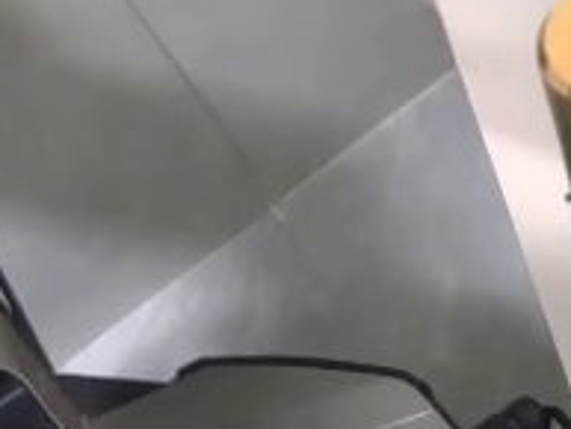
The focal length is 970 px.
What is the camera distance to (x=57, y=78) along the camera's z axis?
0.829 metres

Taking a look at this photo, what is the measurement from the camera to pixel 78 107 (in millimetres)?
857

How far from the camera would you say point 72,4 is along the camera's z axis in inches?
31.03

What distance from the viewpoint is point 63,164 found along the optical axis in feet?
2.927
